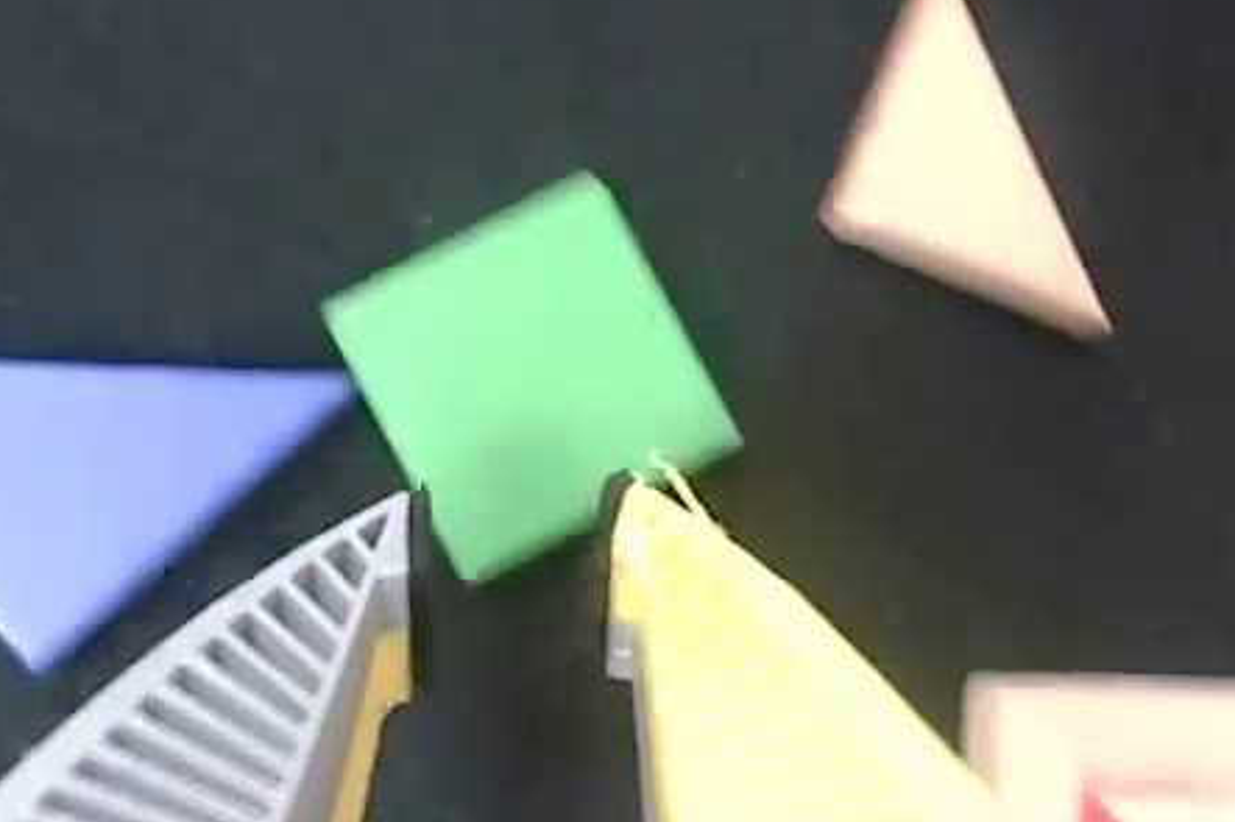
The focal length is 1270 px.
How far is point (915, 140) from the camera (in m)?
0.151
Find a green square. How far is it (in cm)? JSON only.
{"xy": [528, 371], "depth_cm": 14.3}
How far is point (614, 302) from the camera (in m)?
0.144
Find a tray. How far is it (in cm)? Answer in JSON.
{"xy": [1191, 728], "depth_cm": 14.8}
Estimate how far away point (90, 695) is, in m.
0.144
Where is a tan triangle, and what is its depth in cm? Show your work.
Pixel: (965, 176)
Edge pixels: (832, 231), (1028, 142)
Span in pixels = √((1028 − 832)² + (231 − 142)²) = 215 px
Real span ≈ 2.5 cm
Distance = focal length × real span / span in pixels = 1270 × 2.5 / 215 = 14.8 cm
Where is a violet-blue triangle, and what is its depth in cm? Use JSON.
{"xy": [51, 472], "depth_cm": 14.0}
